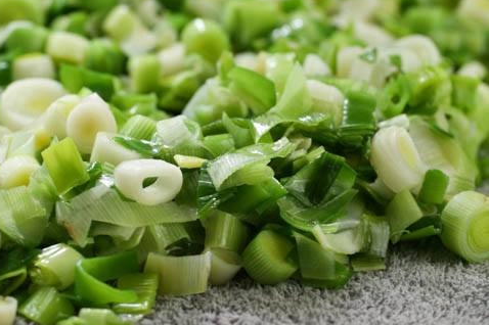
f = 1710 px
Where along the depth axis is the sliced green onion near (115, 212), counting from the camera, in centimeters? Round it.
about 36 cm
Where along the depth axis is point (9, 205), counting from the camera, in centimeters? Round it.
about 36 cm
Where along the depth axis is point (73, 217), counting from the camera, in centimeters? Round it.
about 36 cm
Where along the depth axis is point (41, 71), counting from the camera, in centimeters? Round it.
about 42 cm
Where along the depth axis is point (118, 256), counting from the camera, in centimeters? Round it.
about 36 cm
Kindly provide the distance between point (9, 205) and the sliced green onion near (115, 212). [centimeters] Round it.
about 2 cm
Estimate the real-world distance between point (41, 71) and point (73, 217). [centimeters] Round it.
about 6 cm
